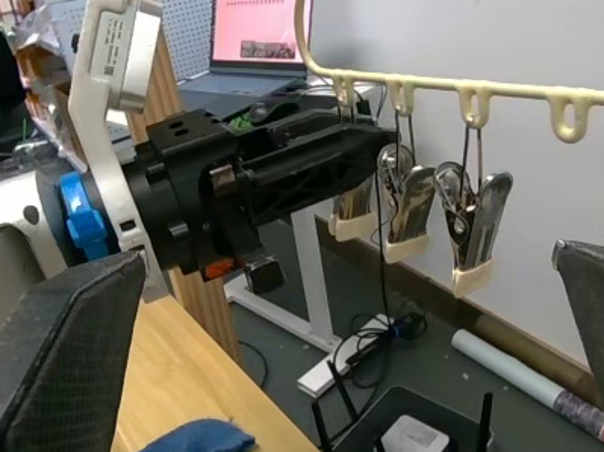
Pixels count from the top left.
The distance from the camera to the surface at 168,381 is 462 millimetres.
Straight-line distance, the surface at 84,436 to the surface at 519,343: 1361 millimetres.
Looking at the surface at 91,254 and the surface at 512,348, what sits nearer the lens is the surface at 91,254.
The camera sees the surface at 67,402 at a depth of 72 millimetres.
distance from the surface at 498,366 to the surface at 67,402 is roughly 1355 millimetres
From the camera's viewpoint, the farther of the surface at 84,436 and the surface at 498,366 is the surface at 498,366.
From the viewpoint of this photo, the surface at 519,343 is 1317 millimetres away.
